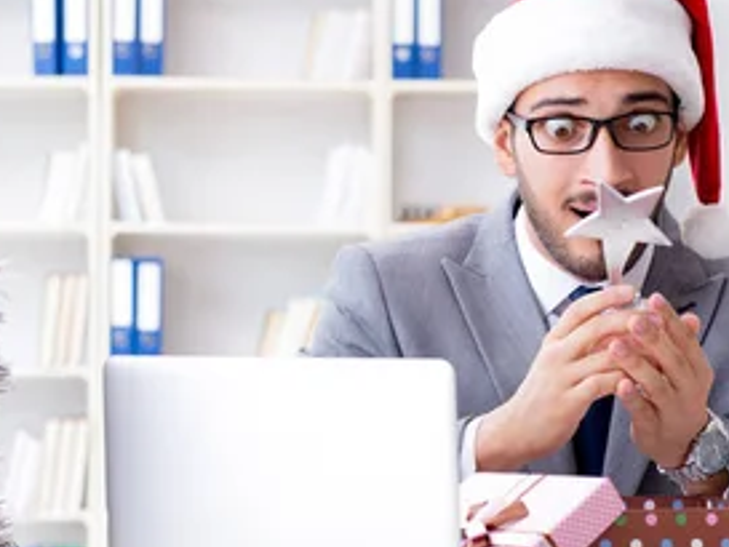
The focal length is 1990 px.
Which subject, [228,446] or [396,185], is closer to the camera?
[228,446]

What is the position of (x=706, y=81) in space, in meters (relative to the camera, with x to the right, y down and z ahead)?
(0.41, -0.23, 2.36)

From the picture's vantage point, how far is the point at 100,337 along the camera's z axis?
16.8 ft

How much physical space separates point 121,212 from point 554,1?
9.54ft

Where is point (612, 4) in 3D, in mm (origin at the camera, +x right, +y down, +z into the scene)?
(293, -318, 2335)

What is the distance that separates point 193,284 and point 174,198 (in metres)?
0.23

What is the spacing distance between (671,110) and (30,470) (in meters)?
3.14

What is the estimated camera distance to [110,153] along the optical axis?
16.7ft

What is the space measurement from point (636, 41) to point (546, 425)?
601mm

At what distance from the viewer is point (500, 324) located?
2374mm

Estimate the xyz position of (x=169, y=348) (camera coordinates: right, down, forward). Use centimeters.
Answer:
(-52, 20, 533)

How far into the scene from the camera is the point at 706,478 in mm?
1978

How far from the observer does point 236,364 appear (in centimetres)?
140

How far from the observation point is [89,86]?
509cm

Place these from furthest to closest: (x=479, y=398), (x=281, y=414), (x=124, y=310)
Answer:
(x=124, y=310), (x=479, y=398), (x=281, y=414)

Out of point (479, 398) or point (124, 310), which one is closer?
point (479, 398)

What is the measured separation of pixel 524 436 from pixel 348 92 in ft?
11.0

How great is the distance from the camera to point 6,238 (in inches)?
212

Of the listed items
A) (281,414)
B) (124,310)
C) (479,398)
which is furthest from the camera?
(124,310)

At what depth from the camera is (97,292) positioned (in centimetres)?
510

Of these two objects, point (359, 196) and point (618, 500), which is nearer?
point (618, 500)

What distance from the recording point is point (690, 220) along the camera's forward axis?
7.55 feet

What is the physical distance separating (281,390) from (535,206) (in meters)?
1.00
